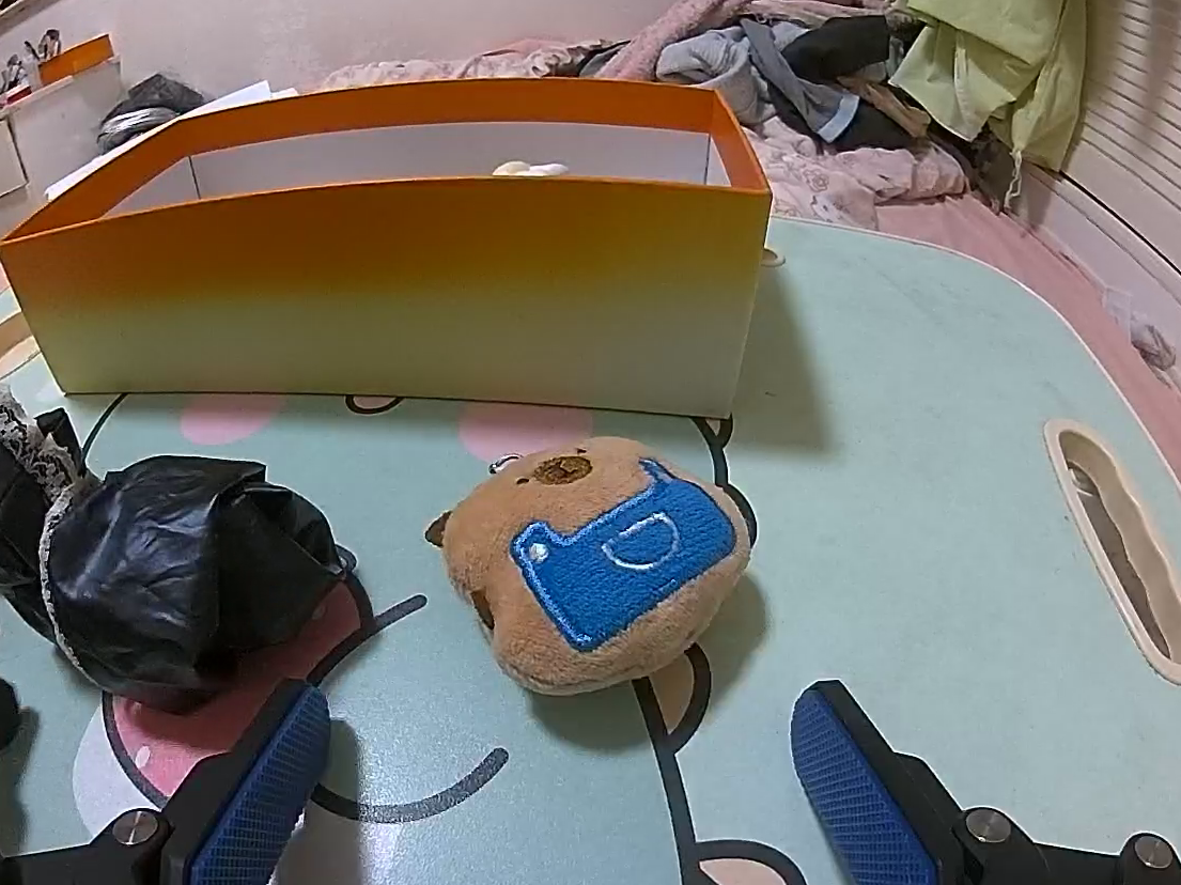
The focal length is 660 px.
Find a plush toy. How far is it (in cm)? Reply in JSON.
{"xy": [592, 558], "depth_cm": 10.9}
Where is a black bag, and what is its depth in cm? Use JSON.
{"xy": [183, 563], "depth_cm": 10.0}
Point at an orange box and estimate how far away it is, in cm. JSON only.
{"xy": [343, 241], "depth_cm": 14.9}
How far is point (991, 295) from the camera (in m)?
0.241
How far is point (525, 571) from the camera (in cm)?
11.1
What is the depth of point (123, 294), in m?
0.164
